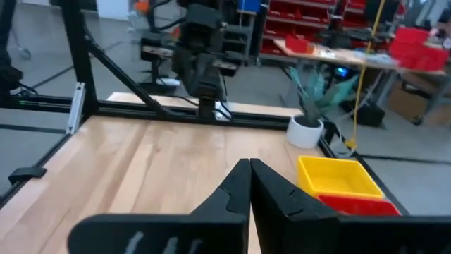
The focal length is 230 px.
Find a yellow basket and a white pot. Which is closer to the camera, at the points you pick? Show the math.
Yellow basket: at (334, 176), depth ≈ 55.6 cm
White pot: at (303, 135), depth ≈ 67.2 cm
Depths: 55.6 < 67.2
Answer: yellow basket
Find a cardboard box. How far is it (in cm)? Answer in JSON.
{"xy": [407, 101], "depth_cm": 308.3}
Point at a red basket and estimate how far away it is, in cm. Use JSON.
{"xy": [351, 205], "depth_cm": 44.2}
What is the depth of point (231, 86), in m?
3.320
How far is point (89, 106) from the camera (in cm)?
69.1
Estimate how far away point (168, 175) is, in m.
0.530
